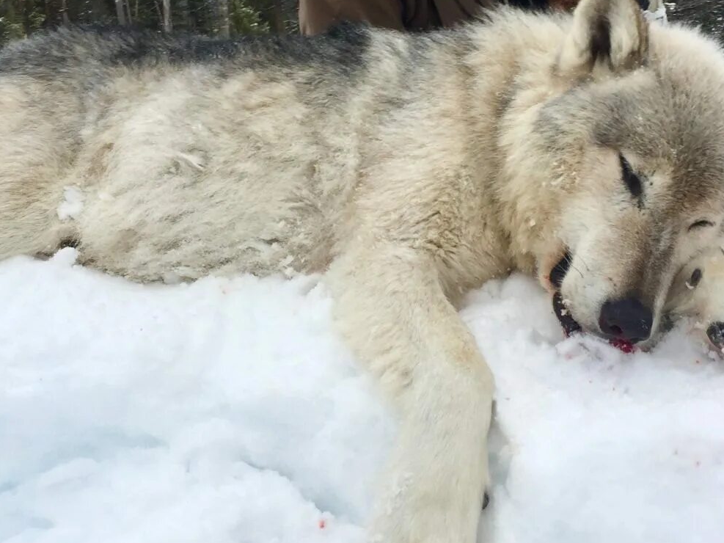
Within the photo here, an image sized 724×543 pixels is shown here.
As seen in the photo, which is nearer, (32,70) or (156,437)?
(156,437)

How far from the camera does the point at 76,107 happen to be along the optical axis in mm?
3744

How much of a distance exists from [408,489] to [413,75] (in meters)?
2.30

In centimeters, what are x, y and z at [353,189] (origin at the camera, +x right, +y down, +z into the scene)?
(-4, -41, 348)

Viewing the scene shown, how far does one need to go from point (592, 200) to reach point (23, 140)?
111 inches

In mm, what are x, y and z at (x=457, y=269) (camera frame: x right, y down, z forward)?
(436, -17, 3275)

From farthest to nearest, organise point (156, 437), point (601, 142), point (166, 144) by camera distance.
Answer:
1. point (166, 144)
2. point (601, 142)
3. point (156, 437)

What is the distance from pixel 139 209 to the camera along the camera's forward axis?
351cm

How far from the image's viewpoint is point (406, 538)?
2025 mm

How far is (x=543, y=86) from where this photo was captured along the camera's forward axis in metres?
3.34

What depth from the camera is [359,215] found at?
3376 mm

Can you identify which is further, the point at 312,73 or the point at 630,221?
the point at 312,73

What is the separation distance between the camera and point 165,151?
3.58 meters

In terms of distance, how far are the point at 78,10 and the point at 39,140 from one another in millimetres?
40565

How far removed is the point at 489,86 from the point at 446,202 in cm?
72

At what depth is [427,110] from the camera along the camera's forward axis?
3.53 m

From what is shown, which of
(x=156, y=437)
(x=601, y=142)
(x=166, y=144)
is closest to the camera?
(x=156, y=437)

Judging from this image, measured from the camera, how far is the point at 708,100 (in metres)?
3.14

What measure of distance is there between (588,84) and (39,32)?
10.7 feet

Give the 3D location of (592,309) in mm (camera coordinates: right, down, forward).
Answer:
(868, 134, 2720)

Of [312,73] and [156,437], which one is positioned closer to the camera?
[156,437]

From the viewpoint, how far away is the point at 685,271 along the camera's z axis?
3038 millimetres

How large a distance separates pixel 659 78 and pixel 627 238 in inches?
34.0
